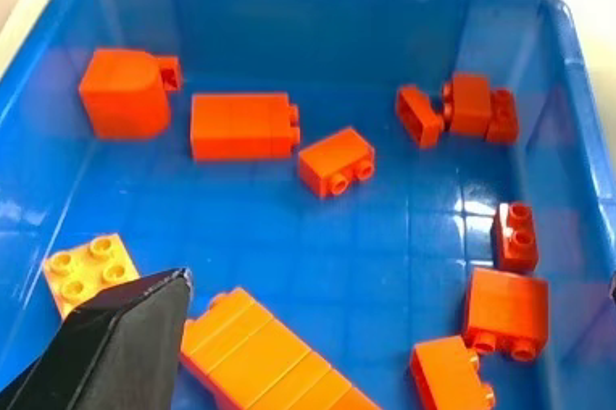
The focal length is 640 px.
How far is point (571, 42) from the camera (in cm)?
27.2
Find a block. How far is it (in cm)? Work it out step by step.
Location: (457, 402)
Edges: (418, 395), (478, 375)
Size in the image = √((478 − 418)² + (395 − 375)²) = 63 px
Real size ≈ 2.2 cm
Depth = focal length × real size / size in the image = 640 × 2.2 / 63 = 22.3 cm
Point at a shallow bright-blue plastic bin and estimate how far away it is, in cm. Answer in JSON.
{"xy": [363, 270], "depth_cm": 25.9}
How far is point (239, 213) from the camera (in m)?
0.273
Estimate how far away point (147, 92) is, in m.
0.282
